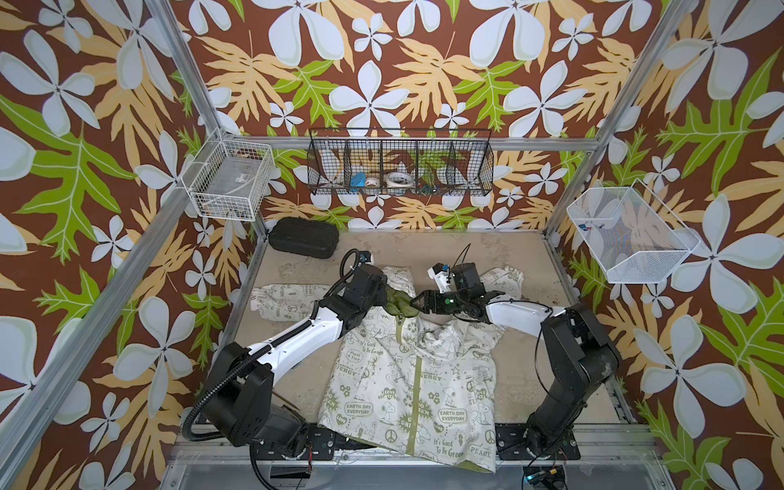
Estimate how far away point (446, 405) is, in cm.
81.0
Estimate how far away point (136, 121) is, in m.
0.64
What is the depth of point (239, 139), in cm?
94.3
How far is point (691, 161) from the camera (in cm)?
66.7
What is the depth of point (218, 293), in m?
0.97
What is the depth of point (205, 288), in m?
0.89
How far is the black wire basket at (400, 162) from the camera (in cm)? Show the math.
Physical span ≈ 21.4 cm
Edges: (400, 195), (401, 128)
Span in pixels = sqrt((401 - 400)^2 + (195 - 128)^2) = 67 px
Focal length ≈ 300 px
Distance from the camera = focal length * physical span / span in pixels = 300 * 21.4 / 67 = 95.8 cm
